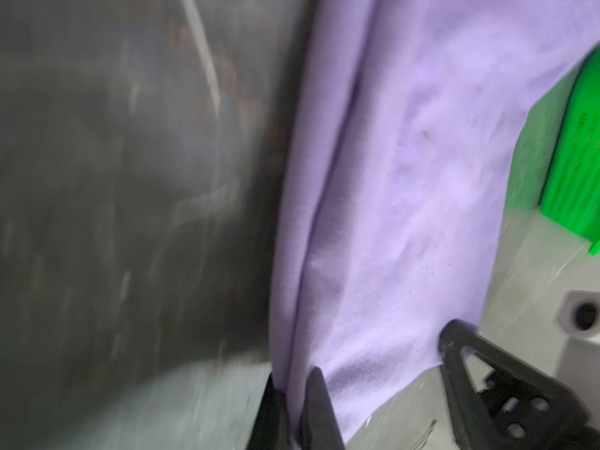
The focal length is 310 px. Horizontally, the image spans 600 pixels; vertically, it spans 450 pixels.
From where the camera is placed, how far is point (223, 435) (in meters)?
0.114

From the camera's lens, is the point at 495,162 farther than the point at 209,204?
Yes

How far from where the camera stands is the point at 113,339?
0.070 meters

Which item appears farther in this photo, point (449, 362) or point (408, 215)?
point (449, 362)

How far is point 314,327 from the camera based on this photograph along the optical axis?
0.094m

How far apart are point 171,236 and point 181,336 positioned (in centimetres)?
2.9

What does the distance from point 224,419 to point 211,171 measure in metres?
0.086

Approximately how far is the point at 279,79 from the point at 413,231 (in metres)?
0.075

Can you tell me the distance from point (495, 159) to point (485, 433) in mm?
152

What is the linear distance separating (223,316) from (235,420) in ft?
0.160

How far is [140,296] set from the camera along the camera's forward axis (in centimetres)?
7.1

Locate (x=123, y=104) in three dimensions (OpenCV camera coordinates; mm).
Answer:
(-31, -20, 55)

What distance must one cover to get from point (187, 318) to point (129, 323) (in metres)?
0.015

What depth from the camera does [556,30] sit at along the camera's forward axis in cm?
12.0

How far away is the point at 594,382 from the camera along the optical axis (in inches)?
7.79

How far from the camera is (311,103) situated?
75mm

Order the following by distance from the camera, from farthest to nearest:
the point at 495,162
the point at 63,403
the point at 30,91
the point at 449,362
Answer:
the point at 449,362
the point at 495,162
the point at 63,403
the point at 30,91

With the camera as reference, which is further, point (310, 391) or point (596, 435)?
point (596, 435)

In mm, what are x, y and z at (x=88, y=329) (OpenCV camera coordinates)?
(-44, 20, 65)

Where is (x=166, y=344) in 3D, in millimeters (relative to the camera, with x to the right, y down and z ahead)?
(-35, 29, 81)

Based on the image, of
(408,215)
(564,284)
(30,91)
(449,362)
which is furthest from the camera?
(564,284)

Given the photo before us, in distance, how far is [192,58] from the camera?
0.195 feet

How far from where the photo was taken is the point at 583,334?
0.214 metres
